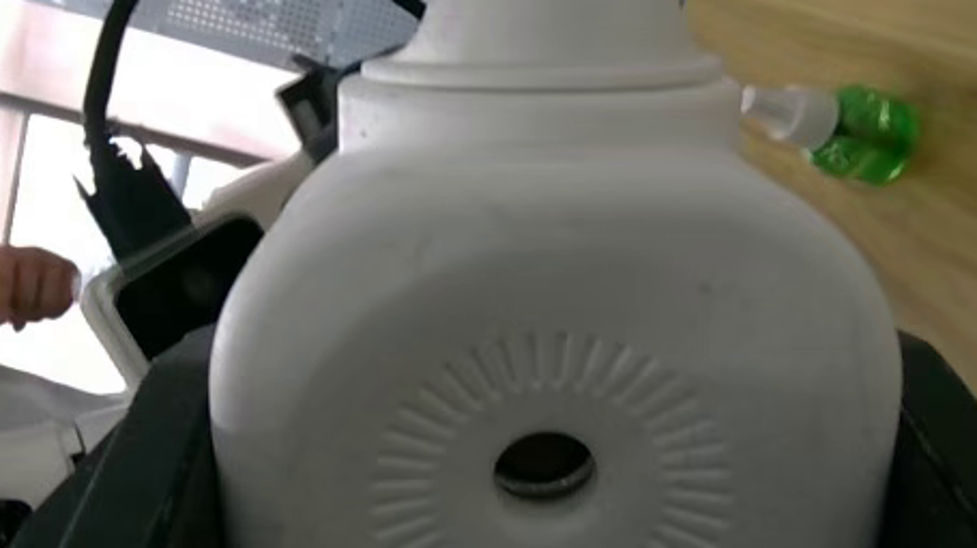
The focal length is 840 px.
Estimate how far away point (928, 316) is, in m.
0.369
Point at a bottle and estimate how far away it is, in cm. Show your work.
Position in the image: (855, 132)
Endpoints: (818, 165), (835, 90)
Span in the image = √((835 − 818)² + (165 − 90)²) = 77 px
Real span ≈ 3.8 cm
Depth = focal length × real span / span in the image = 840 × 3.8 / 77 = 41.5 cm
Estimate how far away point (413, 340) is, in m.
0.064
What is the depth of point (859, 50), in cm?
45.7
